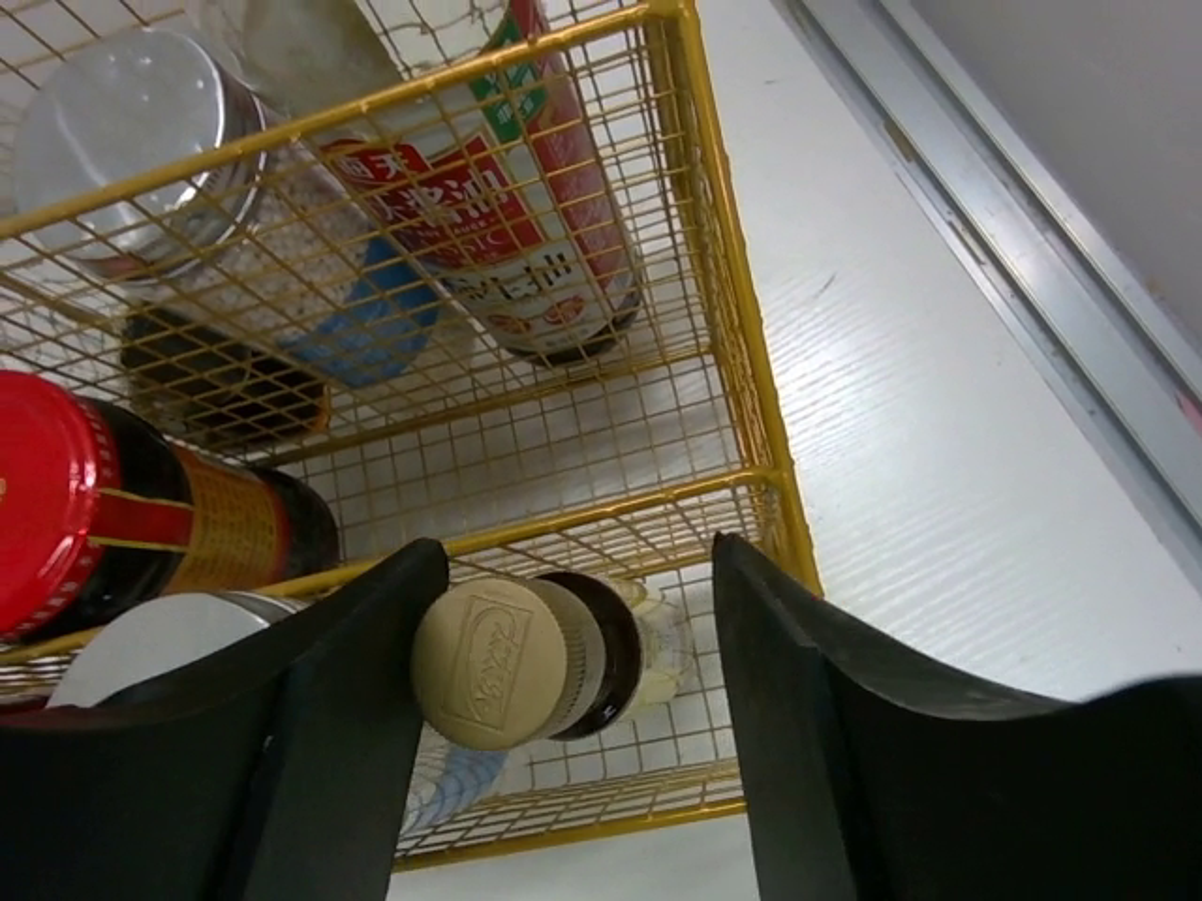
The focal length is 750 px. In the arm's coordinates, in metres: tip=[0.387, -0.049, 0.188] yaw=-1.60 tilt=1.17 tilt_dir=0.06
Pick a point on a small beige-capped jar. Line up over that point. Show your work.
Small beige-capped jar: at (498, 661)
Spot straight below the gripper: (676, 611)
Gap right in the picture ≈ -0.002 m
Gap up in the picture ≈ -0.021 m
Picture right, in the arm's axes = (cos(yaw), sin(yaw)) = (cos(-1.60), sin(-1.60)) = (-0.029, -1.000)
Picture up, in the arm's axes = (-sin(yaw), cos(yaw)) = (1.000, -0.029)
Move = gap right · picture right + gap up · picture up = -0.002 · (-0.029, -1.000) + (-0.021) · (1.000, -0.029) = (-0.021, 0.003) m
Target = tip + move = (0.387, -0.049) + (-0.021, 0.003) = (0.366, -0.046) m
Length of the move = √((-0.021)² + 0.003²) = 0.021 m
Lined up to begin with (within 0.02 m)? 0.021 ≥ 0.02, so no
